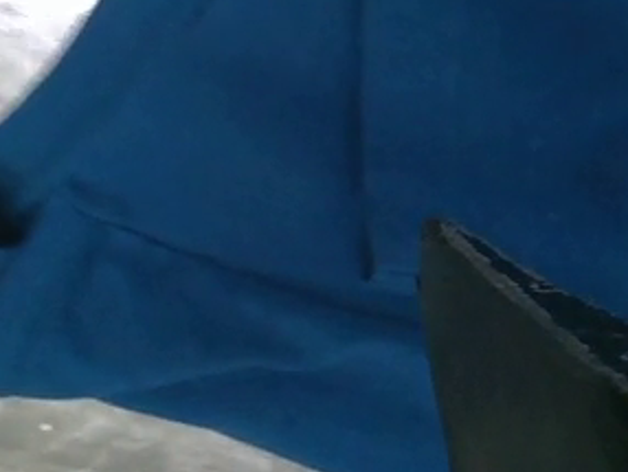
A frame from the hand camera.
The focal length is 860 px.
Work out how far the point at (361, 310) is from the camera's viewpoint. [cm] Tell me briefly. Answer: About 24.2 centimetres from the camera.
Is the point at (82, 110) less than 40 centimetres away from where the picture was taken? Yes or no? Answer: Yes
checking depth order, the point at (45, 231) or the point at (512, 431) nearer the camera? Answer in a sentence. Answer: The point at (512, 431) is closer to the camera.
